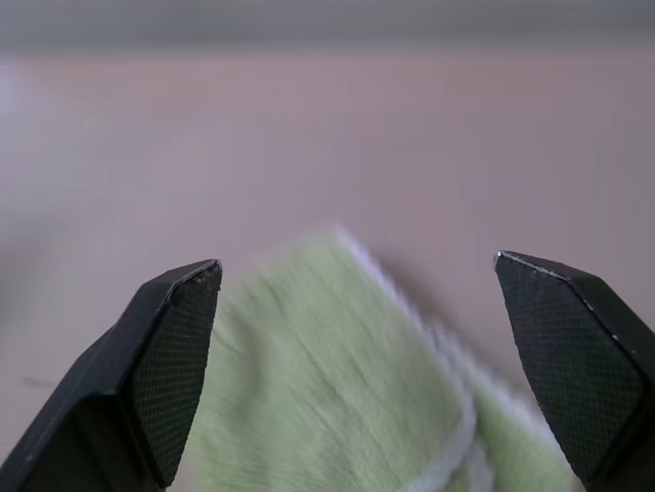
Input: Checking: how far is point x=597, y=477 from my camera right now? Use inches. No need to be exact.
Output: 3 in
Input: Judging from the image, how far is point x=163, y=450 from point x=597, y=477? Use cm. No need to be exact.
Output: 7 cm
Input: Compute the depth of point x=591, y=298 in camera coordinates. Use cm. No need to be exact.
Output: 7 cm
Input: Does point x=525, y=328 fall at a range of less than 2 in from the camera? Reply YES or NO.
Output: NO
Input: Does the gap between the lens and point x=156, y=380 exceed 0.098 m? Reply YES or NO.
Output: NO
